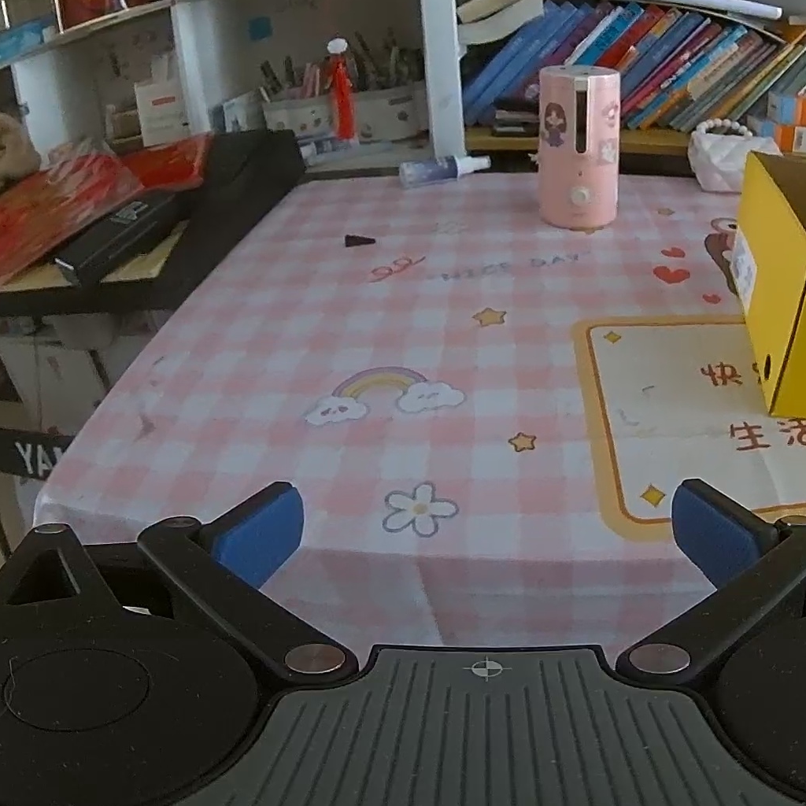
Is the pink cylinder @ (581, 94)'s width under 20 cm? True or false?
True
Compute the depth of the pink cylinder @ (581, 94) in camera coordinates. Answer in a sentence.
Judging by eye, the pink cylinder @ (581, 94) is 52.1 cm from the camera.
